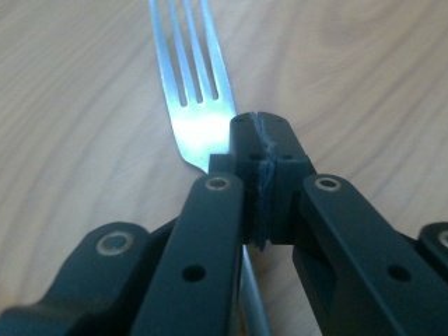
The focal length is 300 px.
**Question:** Estimate how far from the lens the fork at (192, 83) is.
**Answer:** approx. 112 millimeters

**Question:** In the actual world, the fork at (192, 83) is how far from the spot at pixel (156, 15)?
**Answer:** approx. 29 millimeters

**Question:** What's the camera depth reading for the spot at pixel (90, 58)?
**Answer:** approx. 113 millimeters

